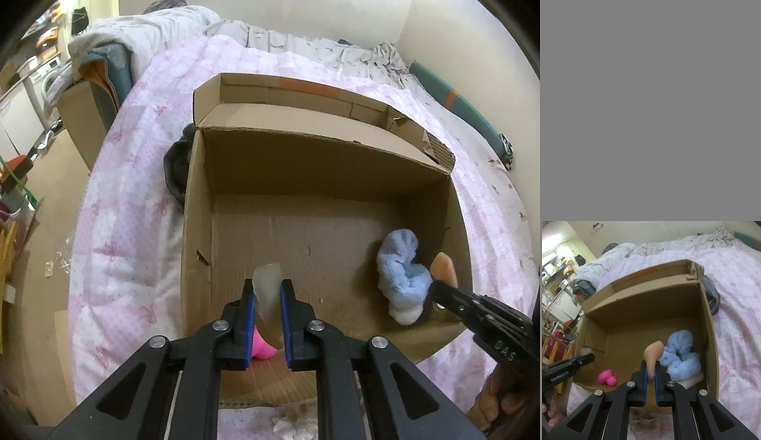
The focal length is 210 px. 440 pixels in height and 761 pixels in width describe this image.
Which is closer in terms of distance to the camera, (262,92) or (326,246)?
(326,246)

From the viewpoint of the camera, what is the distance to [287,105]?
0.278m

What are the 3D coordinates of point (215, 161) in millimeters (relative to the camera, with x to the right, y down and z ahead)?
(-45, -59, 167)

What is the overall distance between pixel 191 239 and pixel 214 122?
0.300ft

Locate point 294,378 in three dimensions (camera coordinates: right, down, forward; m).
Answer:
(0.020, 0.110, 0.126)

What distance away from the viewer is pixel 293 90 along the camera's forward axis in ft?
0.869

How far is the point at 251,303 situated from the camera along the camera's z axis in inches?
3.90

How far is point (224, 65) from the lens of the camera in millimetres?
440

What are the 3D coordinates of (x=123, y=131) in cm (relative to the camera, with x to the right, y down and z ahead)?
(-24.3, -16.6, 25.9)

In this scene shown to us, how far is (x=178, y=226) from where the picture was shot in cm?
23.5

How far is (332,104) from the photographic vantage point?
0.282 metres

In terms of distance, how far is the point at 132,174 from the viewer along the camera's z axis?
0.772 ft

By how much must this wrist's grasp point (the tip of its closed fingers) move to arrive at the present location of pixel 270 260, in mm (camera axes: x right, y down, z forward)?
(4, -3, 88)

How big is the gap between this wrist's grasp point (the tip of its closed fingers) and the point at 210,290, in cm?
8.7

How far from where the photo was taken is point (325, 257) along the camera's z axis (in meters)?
0.228

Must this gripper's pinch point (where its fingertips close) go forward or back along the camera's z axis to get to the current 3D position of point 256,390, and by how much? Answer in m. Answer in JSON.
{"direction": "back", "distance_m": 0.021}

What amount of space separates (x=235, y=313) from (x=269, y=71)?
0.668 meters

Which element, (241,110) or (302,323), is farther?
(241,110)

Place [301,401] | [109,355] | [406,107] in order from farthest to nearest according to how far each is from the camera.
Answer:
[406,107] → [109,355] → [301,401]

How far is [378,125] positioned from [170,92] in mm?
401

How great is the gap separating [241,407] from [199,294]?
8.2 centimetres

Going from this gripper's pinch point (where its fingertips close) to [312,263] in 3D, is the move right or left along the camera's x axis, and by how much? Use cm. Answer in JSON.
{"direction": "right", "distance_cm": 5.0}

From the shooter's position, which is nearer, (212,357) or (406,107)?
(212,357)

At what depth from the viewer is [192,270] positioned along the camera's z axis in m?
0.122

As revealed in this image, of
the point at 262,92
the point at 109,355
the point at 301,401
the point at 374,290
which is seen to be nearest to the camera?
the point at 301,401

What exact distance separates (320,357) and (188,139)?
0.806ft

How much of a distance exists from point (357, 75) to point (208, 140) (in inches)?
37.24
